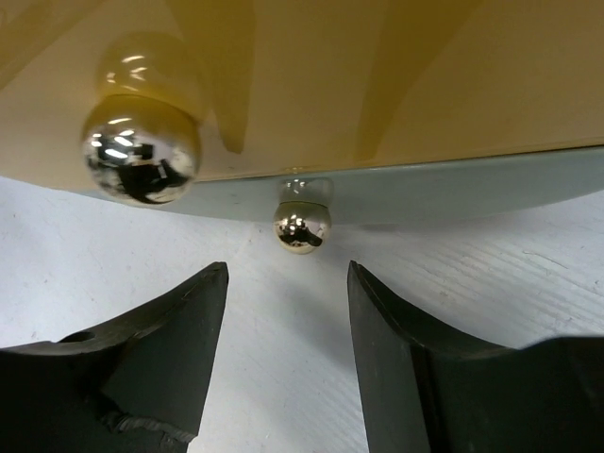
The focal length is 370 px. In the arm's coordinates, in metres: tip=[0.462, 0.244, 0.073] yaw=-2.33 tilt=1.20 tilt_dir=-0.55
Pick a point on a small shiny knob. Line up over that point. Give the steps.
Small shiny knob: pixel (302, 226)
Going straight down, the gripper lands at: (335, 286)
Offset right in the picture ≈ 0.014 m (measured in the arm's xy plane; from this camera angle, the point appears left of the landing spot)
Offset up in the picture ≈ 0.014 m
Picture right, in the arm's axes = (cos(yaw), sin(yaw)) = (cos(-2.33), sin(-2.33)) = (-0.688, -0.725)
Picture up, in the arm's axes = (-sin(yaw), cos(yaw)) = (0.725, -0.688)
Move = offset right × picture right + offset up × picture up = 0.014 × (-0.688, -0.725) + 0.014 × (0.725, -0.688) = (0.001, -0.020) m
New position = tip + move = (0.462, 0.244) + (0.001, -0.020) = (0.463, 0.224) m
Distance to move = √(0.001² + (-0.020)²) = 0.02002 m
Lined up before moving (within 0.02 m)? 0.02002 ≥ 0.02, so no
